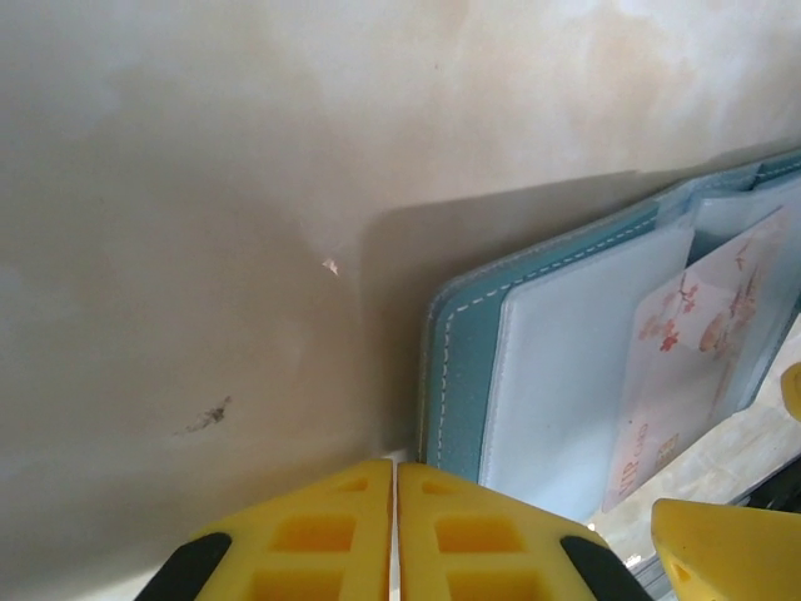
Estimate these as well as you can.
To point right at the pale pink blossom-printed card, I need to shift 8.2cm to the right and 0.8cm up.
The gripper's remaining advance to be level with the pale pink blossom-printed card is 5.2cm.
